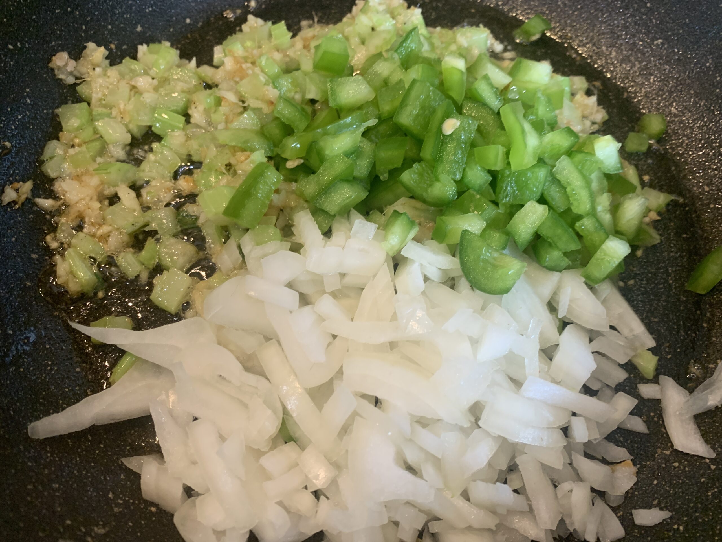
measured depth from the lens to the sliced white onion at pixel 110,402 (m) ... 0.171
